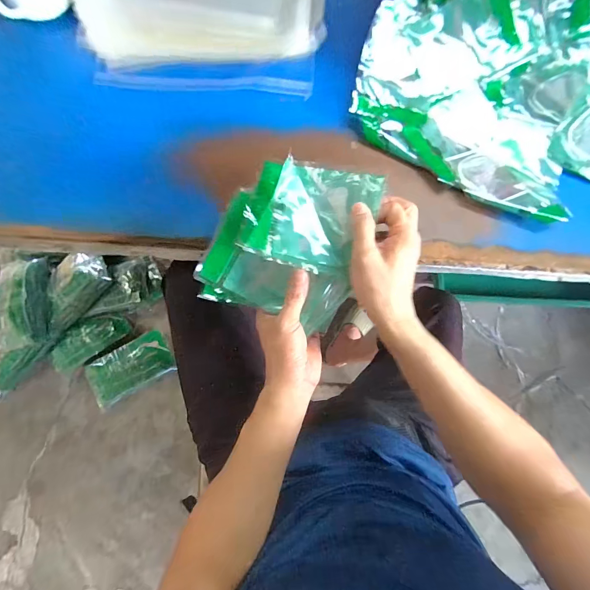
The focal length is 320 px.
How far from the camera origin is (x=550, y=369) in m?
1.105

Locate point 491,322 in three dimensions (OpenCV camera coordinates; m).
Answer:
(0.698, 0.100, 1.141)

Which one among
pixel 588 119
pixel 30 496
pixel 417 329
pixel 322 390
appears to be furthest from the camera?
pixel 30 496

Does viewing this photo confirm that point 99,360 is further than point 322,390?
Yes

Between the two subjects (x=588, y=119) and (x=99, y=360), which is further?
(x=99, y=360)

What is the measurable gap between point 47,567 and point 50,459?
29.9 cm

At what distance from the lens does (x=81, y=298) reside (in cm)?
99.1

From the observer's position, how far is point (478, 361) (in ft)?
3.731

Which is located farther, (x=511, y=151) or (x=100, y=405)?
(x=100, y=405)

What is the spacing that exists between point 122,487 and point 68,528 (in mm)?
182

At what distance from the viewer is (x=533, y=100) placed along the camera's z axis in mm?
456

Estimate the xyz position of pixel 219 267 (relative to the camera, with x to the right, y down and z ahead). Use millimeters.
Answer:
(-83, -31, 361)

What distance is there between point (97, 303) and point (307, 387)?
913mm

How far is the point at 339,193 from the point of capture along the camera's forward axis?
1.141 feet

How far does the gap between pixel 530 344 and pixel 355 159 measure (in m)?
1.052

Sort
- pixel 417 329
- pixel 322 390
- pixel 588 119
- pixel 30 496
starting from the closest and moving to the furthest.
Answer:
1. pixel 417 329
2. pixel 588 119
3. pixel 322 390
4. pixel 30 496

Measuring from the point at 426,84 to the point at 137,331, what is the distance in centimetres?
106.5

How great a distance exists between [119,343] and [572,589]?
3.823ft

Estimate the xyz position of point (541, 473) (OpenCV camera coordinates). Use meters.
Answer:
(0.228, 0.165, 0.294)

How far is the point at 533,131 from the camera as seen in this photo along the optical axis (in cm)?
44.2

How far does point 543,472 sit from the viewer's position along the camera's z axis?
294 mm

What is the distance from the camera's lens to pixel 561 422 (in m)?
1.050

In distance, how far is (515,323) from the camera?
1135 mm
